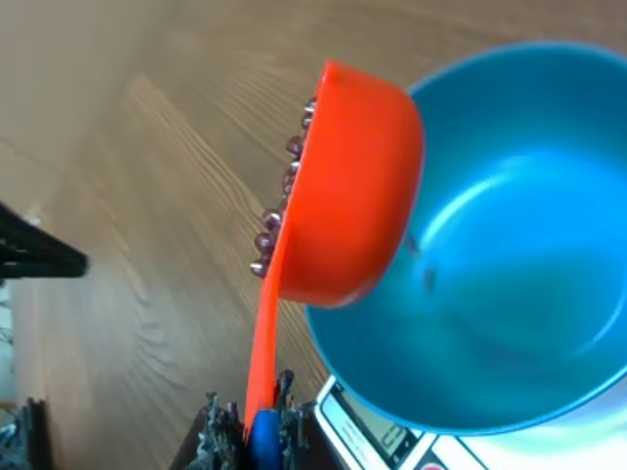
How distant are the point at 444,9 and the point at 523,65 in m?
0.230

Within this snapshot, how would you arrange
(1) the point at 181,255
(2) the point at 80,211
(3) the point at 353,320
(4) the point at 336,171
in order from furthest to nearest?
(2) the point at 80,211
(1) the point at 181,255
(3) the point at 353,320
(4) the point at 336,171

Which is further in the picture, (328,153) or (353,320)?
(353,320)

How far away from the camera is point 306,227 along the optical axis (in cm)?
12.9

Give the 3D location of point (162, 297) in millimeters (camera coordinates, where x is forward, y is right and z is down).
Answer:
(542, -155, 64)

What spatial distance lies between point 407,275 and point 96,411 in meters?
0.397

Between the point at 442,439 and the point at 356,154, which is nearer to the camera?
the point at 356,154

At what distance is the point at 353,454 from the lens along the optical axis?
1.024 ft

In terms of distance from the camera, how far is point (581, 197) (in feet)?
0.848

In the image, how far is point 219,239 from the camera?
519mm

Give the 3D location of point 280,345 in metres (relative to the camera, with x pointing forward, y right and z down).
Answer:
(0.407, -0.026, 0.084)

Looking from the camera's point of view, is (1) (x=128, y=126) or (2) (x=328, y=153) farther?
(1) (x=128, y=126)

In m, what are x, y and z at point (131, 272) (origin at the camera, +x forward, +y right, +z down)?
(0.605, -0.210, 0.043)

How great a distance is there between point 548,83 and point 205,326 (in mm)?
339

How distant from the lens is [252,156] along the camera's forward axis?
539 mm

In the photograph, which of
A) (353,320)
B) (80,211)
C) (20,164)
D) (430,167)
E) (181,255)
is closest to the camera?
(353,320)

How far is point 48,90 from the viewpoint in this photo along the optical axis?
83.6cm

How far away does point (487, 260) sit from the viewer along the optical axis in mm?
284

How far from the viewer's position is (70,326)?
653 millimetres

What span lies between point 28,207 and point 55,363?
15.28 inches

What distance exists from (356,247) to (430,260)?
0.176 meters

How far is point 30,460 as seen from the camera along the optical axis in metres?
0.537

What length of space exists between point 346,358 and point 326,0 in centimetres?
44.4
